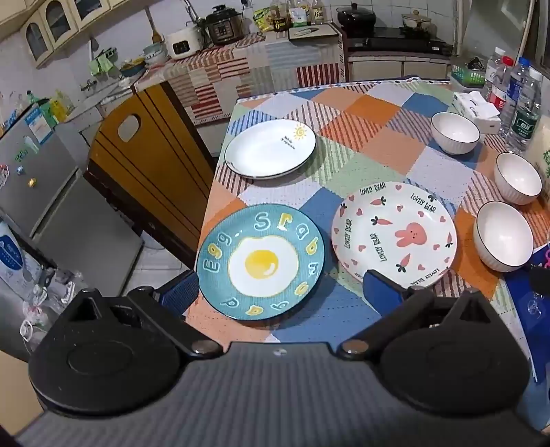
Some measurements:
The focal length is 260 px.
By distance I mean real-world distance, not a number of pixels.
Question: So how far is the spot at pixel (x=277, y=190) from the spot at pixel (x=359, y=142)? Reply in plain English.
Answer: Straight-line distance, the spot at pixel (x=277, y=190) to the spot at pixel (x=359, y=142): 221 mm.

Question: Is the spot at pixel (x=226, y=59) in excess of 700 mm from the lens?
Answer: yes

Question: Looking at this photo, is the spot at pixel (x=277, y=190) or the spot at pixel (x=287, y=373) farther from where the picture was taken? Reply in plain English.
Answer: Of the spot at pixel (x=277, y=190) and the spot at pixel (x=287, y=373), the more remote from the camera is the spot at pixel (x=277, y=190).

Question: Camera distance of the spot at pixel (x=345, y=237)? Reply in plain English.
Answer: From where the picture was taken, the spot at pixel (x=345, y=237) is about 387 mm away.

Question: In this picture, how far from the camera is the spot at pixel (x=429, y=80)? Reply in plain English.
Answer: Seen from the camera, the spot at pixel (x=429, y=80) lies at a depth of 685 mm.

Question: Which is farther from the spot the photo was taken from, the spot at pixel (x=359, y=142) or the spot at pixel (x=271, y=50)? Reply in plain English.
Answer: Depth comparison of the spot at pixel (x=359, y=142) and the spot at pixel (x=271, y=50): the farther is the spot at pixel (x=271, y=50).

